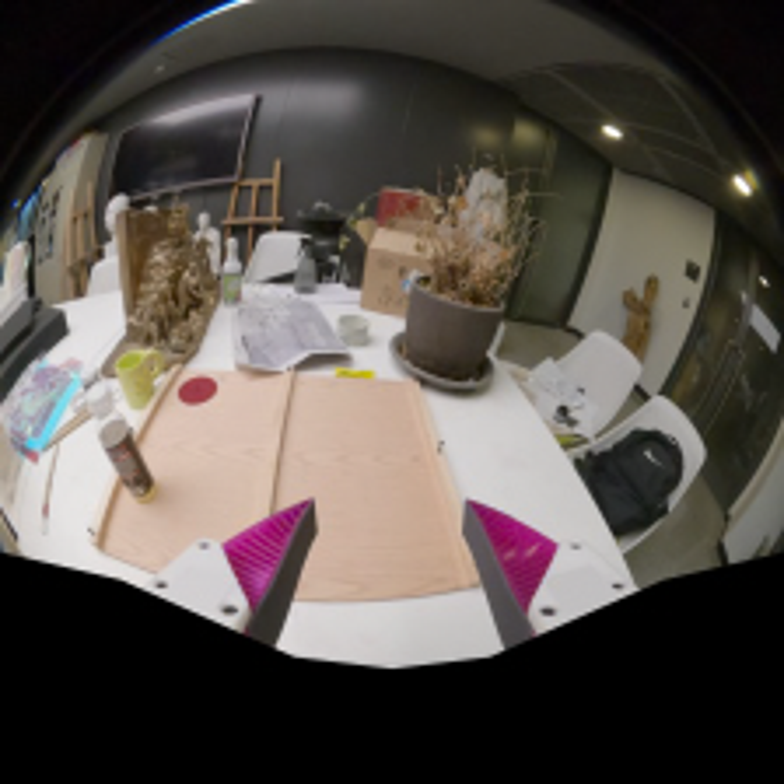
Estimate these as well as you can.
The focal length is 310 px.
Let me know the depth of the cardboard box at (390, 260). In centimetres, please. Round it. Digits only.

89

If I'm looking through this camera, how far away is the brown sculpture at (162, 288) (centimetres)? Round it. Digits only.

52

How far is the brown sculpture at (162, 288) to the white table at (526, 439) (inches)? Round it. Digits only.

35

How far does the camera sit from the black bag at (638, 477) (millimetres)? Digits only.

716

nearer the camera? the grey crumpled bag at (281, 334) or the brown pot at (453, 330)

brown pot

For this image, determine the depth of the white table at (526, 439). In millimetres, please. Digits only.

606

